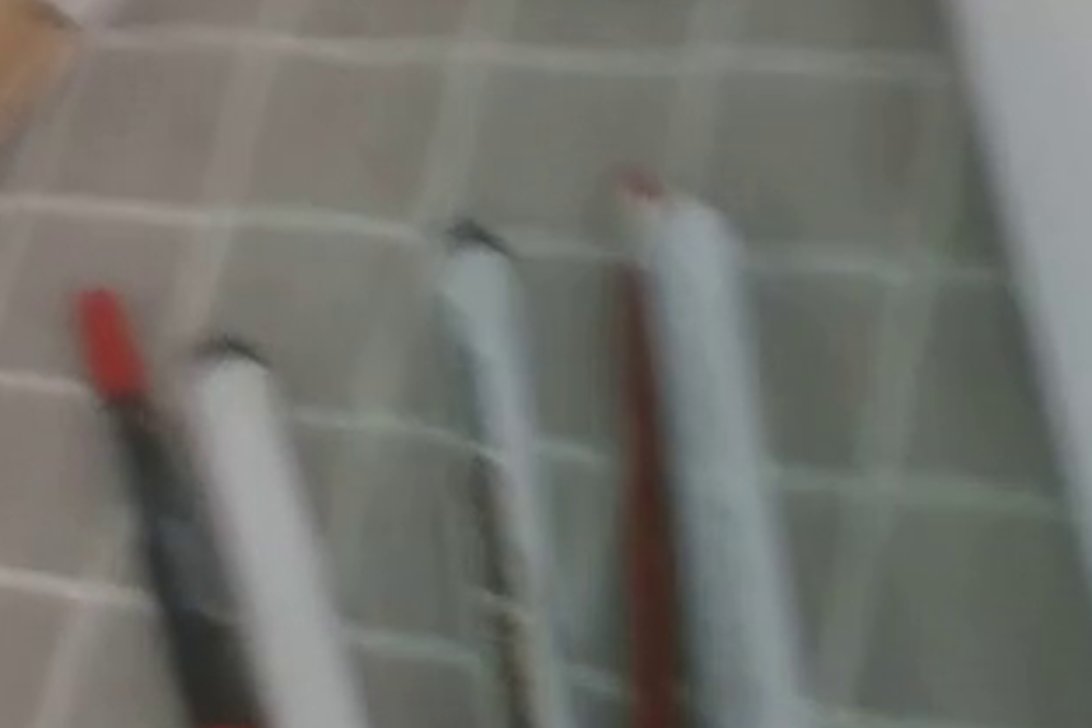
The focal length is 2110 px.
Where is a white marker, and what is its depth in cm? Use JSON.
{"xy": [740, 603], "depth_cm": 33.8}
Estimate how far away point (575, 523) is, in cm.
36.4
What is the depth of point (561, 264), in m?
0.389
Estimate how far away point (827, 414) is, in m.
0.357
